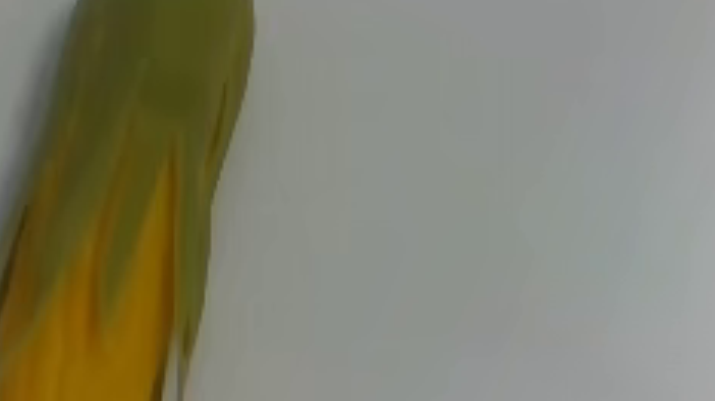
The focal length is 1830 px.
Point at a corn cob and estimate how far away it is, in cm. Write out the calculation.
Pixel: (114, 240)
Edge pixels: (14, 204), (210, 239)
Apparent size = √((210 - 14)² + (239 - 204)²) = 199 px
Real size ≈ 4.7 cm
Depth = focal length × real size / apparent size = 1830 × 4.7 / 199 = 43.2 cm
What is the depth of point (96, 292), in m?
0.407
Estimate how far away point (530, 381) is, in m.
0.455
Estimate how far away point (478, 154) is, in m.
0.503
